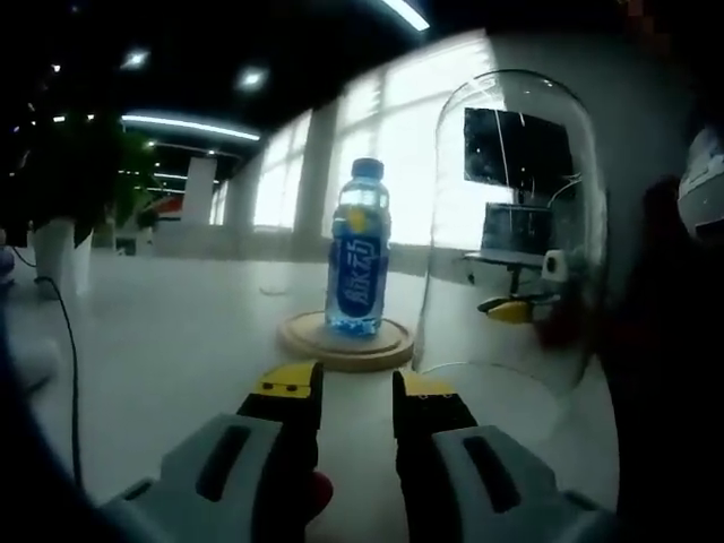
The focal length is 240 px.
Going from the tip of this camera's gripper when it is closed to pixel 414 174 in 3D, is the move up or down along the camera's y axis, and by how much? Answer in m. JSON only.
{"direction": "up", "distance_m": 0.688}

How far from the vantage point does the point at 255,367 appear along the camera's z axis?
201 millimetres

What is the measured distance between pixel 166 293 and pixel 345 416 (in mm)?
455

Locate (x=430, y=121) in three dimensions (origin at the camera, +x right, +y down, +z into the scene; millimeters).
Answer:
(459, -1044, 1489)

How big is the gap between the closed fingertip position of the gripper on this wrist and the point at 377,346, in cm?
13.3

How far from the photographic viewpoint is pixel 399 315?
46.7cm

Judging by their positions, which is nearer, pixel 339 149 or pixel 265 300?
pixel 265 300

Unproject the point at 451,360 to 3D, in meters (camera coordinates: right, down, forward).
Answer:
(0.102, 0.116, 0.262)

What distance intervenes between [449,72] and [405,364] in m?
2.019

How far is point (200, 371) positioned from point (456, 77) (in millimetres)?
2057

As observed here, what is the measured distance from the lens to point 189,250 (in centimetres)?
85.4

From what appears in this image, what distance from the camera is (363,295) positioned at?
26.6cm

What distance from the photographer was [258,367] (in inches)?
7.92

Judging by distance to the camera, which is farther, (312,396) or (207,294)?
(207,294)

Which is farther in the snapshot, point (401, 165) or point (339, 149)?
point (339, 149)

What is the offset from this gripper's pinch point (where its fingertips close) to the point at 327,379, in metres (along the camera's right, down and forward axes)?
(-0.035, 0.057, 0.078)

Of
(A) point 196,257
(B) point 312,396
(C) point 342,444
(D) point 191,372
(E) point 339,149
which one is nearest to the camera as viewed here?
(B) point 312,396

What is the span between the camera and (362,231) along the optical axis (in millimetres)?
256

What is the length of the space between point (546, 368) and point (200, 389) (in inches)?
14.52

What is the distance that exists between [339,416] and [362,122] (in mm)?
2331

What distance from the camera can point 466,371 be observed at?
23.0 centimetres

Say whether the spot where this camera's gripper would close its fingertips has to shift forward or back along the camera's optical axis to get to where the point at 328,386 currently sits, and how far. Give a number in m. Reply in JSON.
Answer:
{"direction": "forward", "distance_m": 0.067}

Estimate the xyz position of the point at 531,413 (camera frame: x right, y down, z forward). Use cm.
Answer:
(14.0, 12.7, 13.8)

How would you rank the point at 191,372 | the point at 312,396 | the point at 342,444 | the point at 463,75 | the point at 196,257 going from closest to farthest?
the point at 312,396 → the point at 342,444 → the point at 191,372 → the point at 196,257 → the point at 463,75

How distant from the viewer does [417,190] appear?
1587mm

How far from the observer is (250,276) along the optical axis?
701mm

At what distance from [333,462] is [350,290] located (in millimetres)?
183
